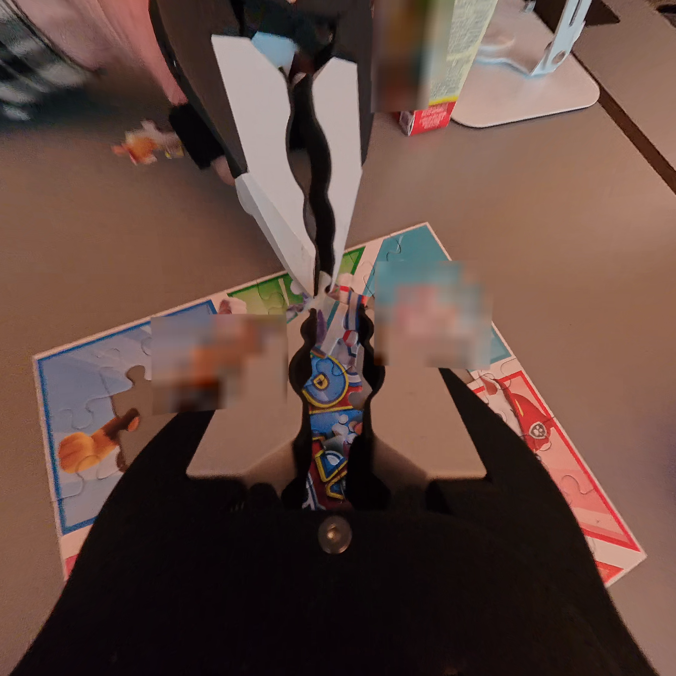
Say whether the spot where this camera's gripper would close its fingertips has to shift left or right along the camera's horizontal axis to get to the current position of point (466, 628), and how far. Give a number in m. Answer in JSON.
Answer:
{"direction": "right", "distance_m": 0.017}

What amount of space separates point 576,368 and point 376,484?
149 millimetres

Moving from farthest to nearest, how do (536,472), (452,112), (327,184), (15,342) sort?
(452,112), (15,342), (327,184), (536,472)

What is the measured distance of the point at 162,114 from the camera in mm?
229

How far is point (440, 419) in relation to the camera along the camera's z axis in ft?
0.249

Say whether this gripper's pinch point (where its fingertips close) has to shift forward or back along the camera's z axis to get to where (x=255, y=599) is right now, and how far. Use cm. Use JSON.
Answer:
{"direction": "back", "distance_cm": 11.0}

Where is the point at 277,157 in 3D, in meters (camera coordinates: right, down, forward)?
(-0.025, -0.075, 0.118)

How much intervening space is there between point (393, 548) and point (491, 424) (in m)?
0.043

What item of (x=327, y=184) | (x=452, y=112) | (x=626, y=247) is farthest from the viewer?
(x=452, y=112)

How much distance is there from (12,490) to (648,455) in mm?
346

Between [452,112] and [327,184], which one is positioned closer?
[327,184]

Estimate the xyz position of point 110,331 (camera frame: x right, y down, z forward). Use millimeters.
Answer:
(-136, -4, 170)

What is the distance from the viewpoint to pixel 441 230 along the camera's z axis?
212 millimetres

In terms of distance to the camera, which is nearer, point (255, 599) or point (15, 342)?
point (255, 599)

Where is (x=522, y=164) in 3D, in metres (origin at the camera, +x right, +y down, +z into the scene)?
(0.156, -0.147, 0.241)

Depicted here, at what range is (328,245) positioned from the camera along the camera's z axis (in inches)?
5.81

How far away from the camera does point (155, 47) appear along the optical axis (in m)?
0.123

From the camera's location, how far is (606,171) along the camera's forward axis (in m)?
0.245

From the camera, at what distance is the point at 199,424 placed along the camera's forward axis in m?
0.074

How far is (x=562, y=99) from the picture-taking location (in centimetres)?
26.6

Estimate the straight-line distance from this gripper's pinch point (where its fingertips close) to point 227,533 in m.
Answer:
0.116

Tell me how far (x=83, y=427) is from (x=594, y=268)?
1.137 ft

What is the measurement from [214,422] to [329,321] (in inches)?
3.65

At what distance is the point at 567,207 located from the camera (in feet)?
0.750

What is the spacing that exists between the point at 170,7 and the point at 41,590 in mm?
237

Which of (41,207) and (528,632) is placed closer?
(528,632)

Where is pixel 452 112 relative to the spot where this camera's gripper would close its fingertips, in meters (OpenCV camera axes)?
(0.100, -0.184, 0.098)
